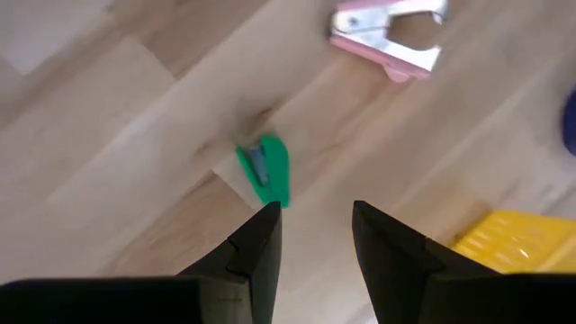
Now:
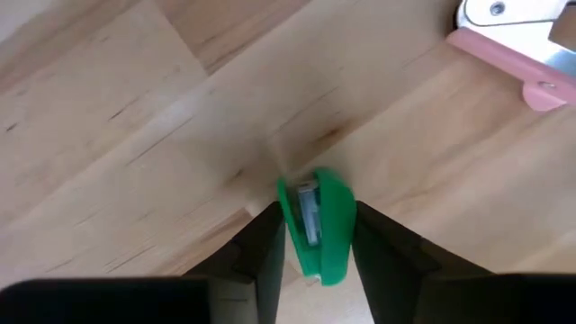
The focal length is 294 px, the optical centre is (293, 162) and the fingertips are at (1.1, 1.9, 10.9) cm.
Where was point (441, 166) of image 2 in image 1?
[343, 127]
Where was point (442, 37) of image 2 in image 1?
[326, 40]
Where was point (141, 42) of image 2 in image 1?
[128, 63]
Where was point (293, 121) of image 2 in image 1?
[239, 104]
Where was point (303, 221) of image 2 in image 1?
[256, 169]
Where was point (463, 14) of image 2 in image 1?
[333, 26]
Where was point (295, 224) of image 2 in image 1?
[252, 171]
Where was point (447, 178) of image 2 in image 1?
[349, 135]
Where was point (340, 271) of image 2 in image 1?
[285, 199]
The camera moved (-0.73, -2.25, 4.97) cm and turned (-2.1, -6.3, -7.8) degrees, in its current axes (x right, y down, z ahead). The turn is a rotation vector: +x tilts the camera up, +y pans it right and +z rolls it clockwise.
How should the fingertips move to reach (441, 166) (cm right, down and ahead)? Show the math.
Match in image 1: (343, 127)
Lens distortion: small
Corrected for the turn = (343, 127) rotated by (2.1, 6.3, 7.8) degrees = (382, 125)
Shift in x = 382 − 441 = -59 px
Pixels from centre = 382 − 293 = 89 px
Depth = (focal length × move right − pixels from centre × move ahead) ÷ shift = (294 × (-0.73) − 89 × 4.97) ÷ (-59) = (-214.62 − 442.33) ÷ (-59) = -656.95 ÷ (-59) = 11.1 cm
Right of the camera = (x − centre x) × depth ÷ focal length = (441 − 293) × 11.1 ÷ 294 = 5.6 cm
Down from the camera = (y − centre y) × depth ÷ focal length = (166 − 162) × 11.1 ÷ 294 = 0.2 cm
Offset = (right, down, depth) − fingertips = (5.6, 0.2, 11.1) − (1.1, 1.9, 10.9) = (4.5, -1.7, 0.2) cm
Would the fingertips close on that exact spot? maybe
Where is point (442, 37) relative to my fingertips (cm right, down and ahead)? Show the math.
Match in image 1: (326, 40)
Lens distortion: small
Corrected for the turn = (326, 40) rotated by (2.1, 6.3, 7.8) degrees = (378, 32)
Shift in x = 378 − 442 = -64 px
Pixels from centre = 378 − 293 = 85 px
Depth = (focal length × move right − pixels from centre × move ahead) ÷ shift = (294 × (-0.73) − 85 × 4.97) ÷ (-64) = (-214.62 − 422.45) ÷ (-64) = -637.07 ÷ (-64) = 10.0 cm
Right of the camera = (x − centre x) × depth ÷ focal length = (442 − 293) × 10.0 ÷ 294 = 5.1 cm
Down from the camera = (y − centre y) × depth ÷ focal length = (37 − 162) × 10.0 ÷ 294 = -4.3 cm
Offset = (right, down, depth) − fingertips = (5.1, -4.3, 10.0) − (1.1, 1.9, 10.9) = (4.0, -6.2, -0.9) cm
Would the fingertips close on that exact spot? no
